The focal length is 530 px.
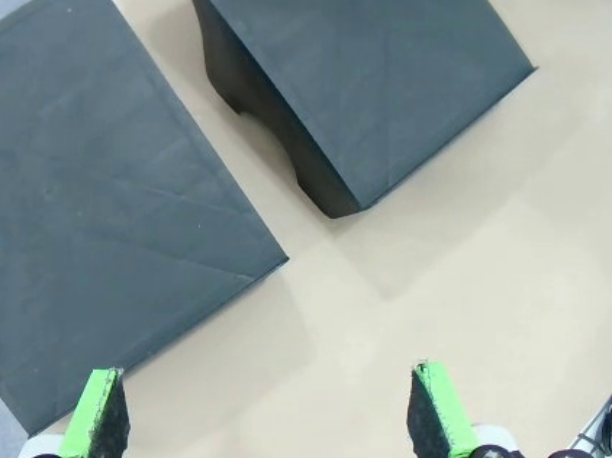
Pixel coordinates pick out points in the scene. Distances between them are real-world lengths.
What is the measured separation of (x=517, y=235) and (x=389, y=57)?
0.19 meters

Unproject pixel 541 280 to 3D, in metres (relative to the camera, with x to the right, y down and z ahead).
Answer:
(0.210, 0.045, 0.432)

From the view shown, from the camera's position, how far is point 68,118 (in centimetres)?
31.1

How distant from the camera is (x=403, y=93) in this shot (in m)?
0.38

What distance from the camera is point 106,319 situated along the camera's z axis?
1.024 feet

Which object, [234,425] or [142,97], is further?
[234,425]

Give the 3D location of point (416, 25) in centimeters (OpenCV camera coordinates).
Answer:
(9.0, -15.9, 38.7)

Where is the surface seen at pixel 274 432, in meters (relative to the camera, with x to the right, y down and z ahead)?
(-0.021, 0.153, 0.374)

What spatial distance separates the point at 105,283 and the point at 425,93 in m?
0.27

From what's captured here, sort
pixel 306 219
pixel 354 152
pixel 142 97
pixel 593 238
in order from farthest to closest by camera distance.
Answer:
pixel 593 238, pixel 306 219, pixel 354 152, pixel 142 97

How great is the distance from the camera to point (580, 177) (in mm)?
466

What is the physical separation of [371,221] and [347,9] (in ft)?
0.55

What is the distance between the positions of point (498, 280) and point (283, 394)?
0.20 meters

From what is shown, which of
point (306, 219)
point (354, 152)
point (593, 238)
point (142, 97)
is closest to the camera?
point (142, 97)

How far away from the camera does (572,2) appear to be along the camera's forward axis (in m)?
0.53

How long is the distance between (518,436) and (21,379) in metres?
0.39

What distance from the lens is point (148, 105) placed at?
325 millimetres

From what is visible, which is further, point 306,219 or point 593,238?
point 593,238

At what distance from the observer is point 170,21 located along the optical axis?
45.1 centimetres

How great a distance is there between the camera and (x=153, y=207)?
0.32 m

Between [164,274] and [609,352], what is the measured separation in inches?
15.65

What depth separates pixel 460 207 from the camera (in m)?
0.44
